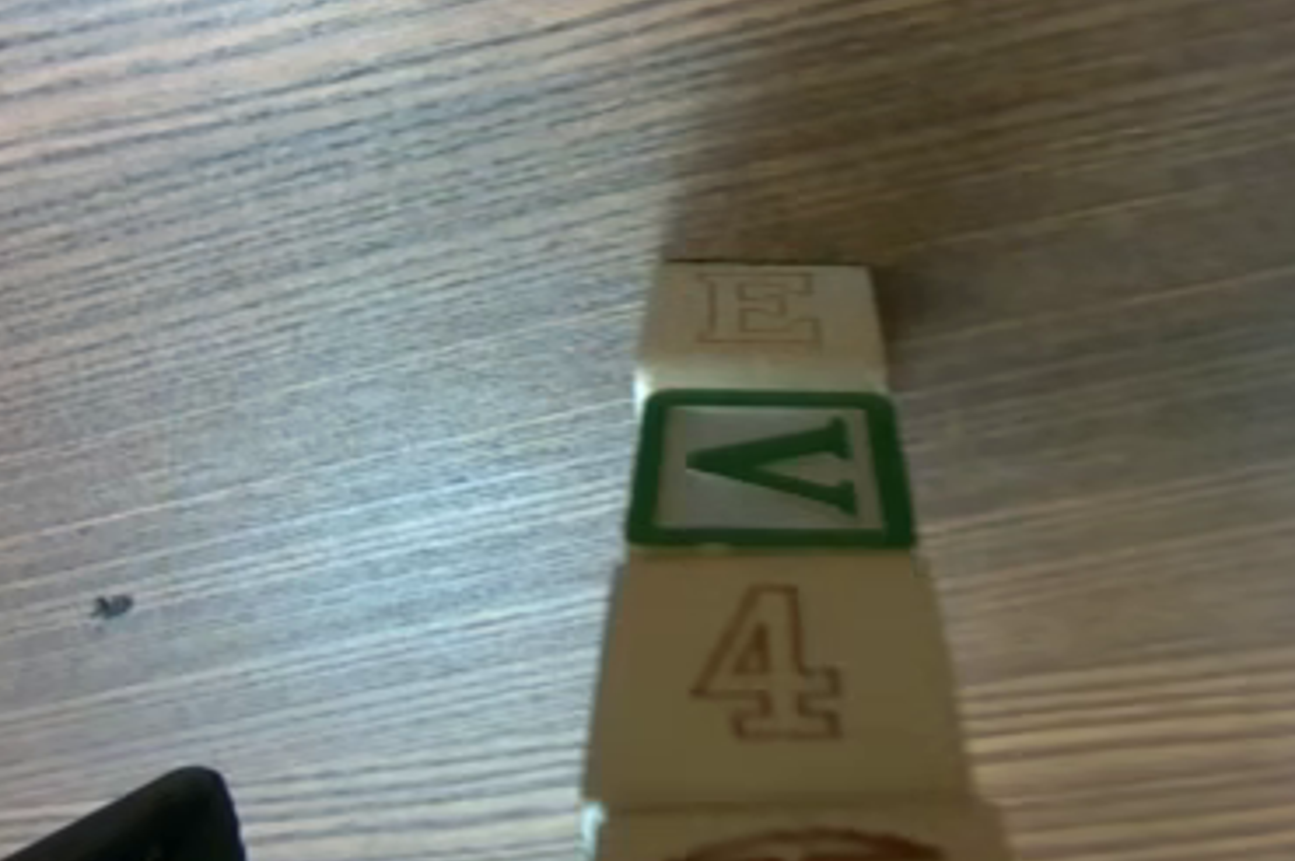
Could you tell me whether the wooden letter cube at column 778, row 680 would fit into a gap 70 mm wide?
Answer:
yes
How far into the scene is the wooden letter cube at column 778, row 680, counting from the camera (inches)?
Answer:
Estimated at 3.8 in.
